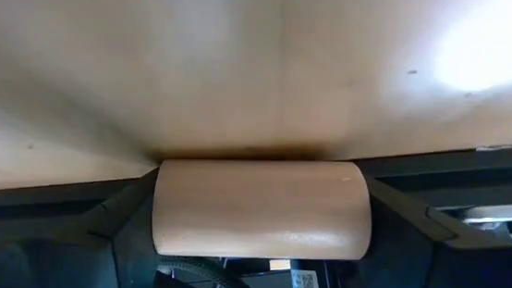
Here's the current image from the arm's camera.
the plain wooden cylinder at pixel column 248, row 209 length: 2.4in
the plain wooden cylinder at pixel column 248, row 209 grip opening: 1.1in
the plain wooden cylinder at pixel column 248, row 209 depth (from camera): 3.5in
